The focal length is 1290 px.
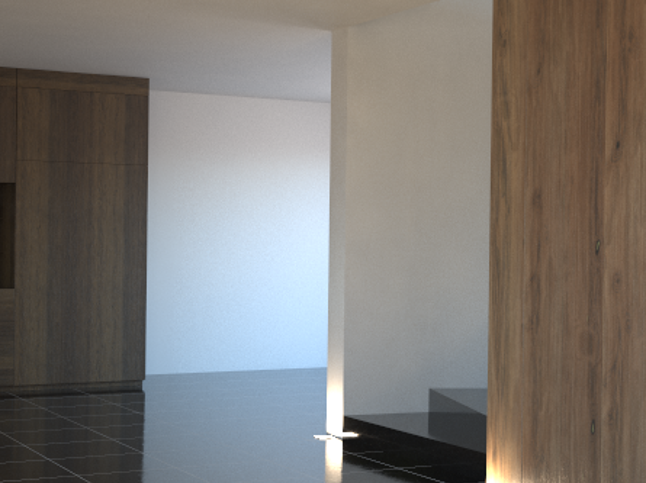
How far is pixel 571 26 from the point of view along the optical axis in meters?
6.00

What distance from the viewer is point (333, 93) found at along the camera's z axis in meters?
8.58

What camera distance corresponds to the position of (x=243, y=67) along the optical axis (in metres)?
10.5

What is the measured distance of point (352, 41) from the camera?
8420 millimetres

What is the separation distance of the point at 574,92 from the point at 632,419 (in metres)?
1.54

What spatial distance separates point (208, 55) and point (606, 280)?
4919mm

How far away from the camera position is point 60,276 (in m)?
11.0

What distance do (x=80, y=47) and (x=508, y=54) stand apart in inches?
164

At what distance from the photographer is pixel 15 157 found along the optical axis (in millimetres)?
10799

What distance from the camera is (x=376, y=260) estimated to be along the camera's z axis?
848 centimetres

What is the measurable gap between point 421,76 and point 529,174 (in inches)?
96.8

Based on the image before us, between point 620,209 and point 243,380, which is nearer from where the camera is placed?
point 620,209

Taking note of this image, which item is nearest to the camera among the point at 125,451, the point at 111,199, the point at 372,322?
the point at 125,451

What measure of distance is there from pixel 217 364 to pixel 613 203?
24.2 ft

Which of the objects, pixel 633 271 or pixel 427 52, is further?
pixel 427 52

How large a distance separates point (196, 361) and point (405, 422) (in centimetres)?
473

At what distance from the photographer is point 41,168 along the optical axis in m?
10.9

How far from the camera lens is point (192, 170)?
12.5 m

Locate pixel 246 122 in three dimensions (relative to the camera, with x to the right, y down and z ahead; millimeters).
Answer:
(-752, -1170, 12705)

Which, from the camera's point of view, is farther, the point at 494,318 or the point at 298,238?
the point at 298,238

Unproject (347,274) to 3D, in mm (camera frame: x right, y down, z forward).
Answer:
(164, 218, 8418)

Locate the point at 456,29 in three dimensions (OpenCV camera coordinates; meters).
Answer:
(0.90, -1.42, 8.62)

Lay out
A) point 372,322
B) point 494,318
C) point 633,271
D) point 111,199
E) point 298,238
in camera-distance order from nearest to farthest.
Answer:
1. point 633,271
2. point 494,318
3. point 372,322
4. point 111,199
5. point 298,238
